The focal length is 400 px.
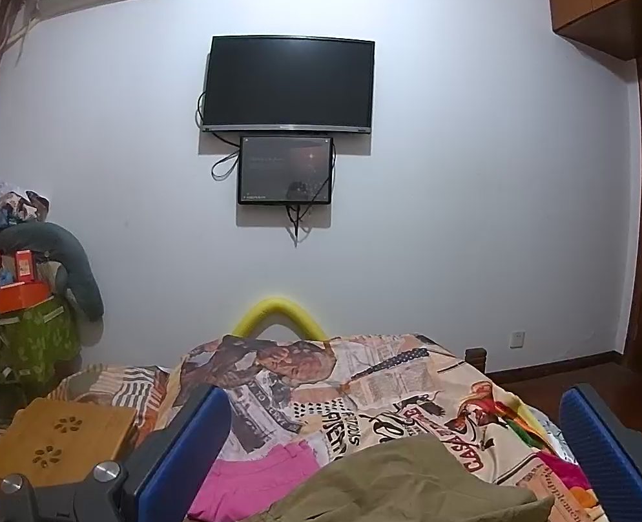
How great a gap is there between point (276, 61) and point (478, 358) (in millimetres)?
1422

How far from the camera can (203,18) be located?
60.96 inches

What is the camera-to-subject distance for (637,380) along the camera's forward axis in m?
1.727

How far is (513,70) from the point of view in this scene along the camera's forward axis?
1729 mm

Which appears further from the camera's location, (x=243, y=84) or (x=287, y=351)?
(x=243, y=84)

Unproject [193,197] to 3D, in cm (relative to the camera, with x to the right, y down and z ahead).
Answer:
(-56.6, -27.6, 166.8)

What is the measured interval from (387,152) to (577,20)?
1.304 meters

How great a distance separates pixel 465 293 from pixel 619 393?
108.7cm

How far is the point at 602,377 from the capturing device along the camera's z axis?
1848mm

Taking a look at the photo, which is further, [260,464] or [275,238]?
[275,238]

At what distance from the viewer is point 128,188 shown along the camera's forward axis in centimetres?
162.7

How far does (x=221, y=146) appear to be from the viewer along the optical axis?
165.3 centimetres

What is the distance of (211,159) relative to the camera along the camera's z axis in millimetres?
1656

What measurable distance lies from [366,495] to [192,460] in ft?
1.633

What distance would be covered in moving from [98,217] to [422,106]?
1579mm

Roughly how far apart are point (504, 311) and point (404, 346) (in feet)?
3.918

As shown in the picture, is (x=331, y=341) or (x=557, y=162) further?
(x=557, y=162)

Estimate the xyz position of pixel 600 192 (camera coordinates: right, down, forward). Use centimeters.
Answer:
(162.3, -42.6, 189.0)

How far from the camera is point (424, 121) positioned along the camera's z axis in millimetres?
1720

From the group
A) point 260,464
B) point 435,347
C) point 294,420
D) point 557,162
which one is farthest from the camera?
point 557,162

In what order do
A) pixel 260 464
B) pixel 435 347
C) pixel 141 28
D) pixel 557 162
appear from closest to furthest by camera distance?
pixel 260 464
pixel 435 347
pixel 141 28
pixel 557 162

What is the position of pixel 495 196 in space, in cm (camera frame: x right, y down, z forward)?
(85.5, -32.8, 181.5)

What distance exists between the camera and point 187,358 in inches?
39.06
